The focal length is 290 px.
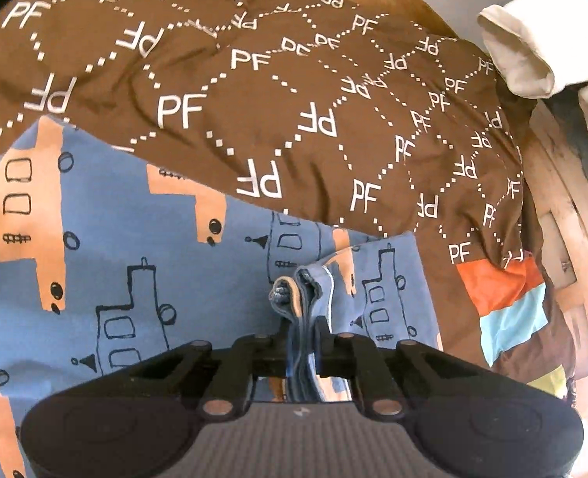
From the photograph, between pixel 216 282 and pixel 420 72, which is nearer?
pixel 216 282

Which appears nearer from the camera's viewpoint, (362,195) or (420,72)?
(362,195)

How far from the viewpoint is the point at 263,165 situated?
0.18 meters

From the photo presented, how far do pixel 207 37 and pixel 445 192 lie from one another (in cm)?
27.7

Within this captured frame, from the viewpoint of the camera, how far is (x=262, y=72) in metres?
0.19

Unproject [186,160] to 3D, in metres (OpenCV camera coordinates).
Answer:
(-0.067, -0.049, 0.165)

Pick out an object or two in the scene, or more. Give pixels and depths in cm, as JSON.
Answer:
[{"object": "brown blanket", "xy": [284, 81], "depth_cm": 19.7}, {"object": "blue pants", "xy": [152, 256], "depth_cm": 13.3}]

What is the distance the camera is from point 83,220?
0.377ft

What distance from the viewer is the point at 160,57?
162 millimetres

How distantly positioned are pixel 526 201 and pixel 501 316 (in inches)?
8.05

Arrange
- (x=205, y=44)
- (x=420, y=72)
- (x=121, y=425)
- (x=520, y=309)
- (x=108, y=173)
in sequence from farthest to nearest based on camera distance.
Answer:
(x=420, y=72)
(x=520, y=309)
(x=205, y=44)
(x=108, y=173)
(x=121, y=425)

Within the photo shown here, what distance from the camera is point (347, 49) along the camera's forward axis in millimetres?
295

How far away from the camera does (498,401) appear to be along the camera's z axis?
0.05m

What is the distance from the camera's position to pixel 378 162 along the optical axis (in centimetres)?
23.6

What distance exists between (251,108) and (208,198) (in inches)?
3.11

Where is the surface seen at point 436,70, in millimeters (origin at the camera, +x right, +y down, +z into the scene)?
(196, -239, 316)

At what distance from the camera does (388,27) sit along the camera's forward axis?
0.972 feet

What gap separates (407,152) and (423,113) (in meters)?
0.08
